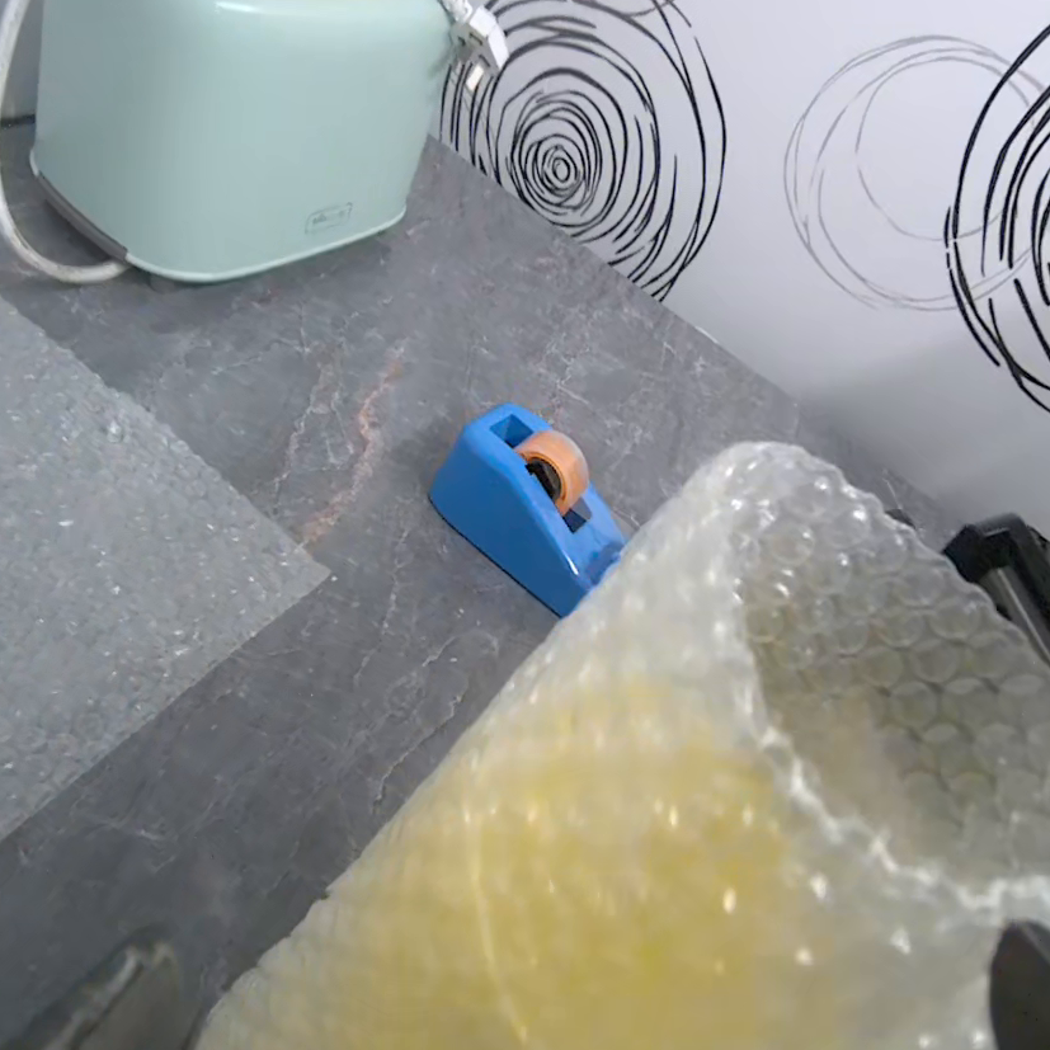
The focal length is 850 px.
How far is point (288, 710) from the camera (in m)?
0.34
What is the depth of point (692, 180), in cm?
74.5
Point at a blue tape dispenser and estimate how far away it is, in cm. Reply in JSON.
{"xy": [509, 486], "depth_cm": 42.2}
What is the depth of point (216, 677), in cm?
33.5
